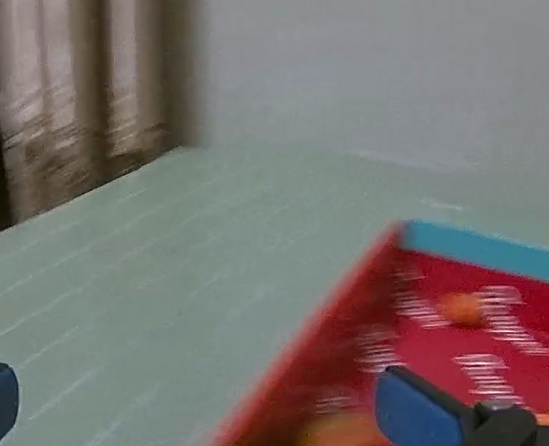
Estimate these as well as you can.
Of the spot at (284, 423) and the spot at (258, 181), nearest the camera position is the spot at (284, 423).
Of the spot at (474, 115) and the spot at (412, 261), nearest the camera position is the spot at (412, 261).
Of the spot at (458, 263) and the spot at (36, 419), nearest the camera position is the spot at (36, 419).
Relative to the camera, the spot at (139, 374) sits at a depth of 302 mm.
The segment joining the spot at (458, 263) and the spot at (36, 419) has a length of 266 mm.
